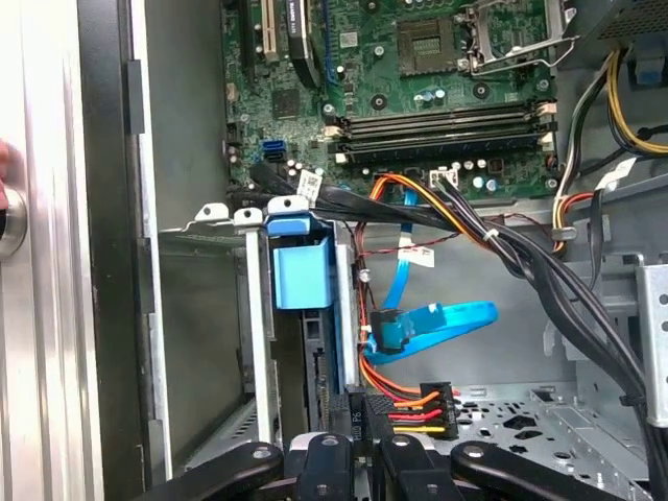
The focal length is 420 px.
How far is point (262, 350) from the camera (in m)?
0.180
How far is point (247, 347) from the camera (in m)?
0.335
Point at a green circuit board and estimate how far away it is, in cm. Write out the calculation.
Position in the image: (367, 33)
Endpoints: (227, 99), (550, 99)
Span in the image = 550 - 227 = 323 px
Actual span ≈ 24.1 cm
Depth = focal length × actual span / span in the image = 420 × 24.1 / 323 = 31.3 cm
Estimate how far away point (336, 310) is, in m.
0.186
